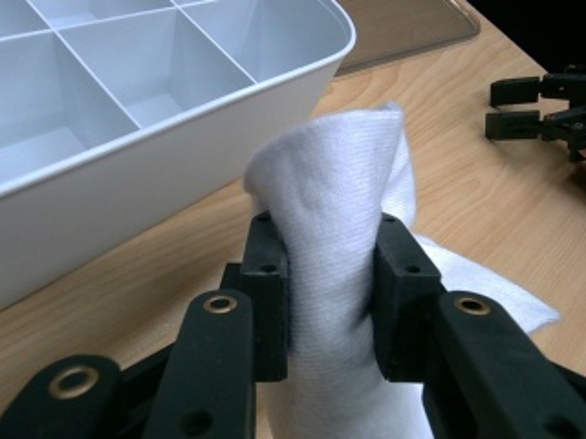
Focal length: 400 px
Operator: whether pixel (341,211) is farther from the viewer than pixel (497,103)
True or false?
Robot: false
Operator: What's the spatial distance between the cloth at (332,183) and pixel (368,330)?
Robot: 0.035 m
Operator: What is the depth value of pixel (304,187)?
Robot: 0.088 m
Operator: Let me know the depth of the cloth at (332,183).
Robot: 0.087 m
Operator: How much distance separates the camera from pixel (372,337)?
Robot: 0.092 m
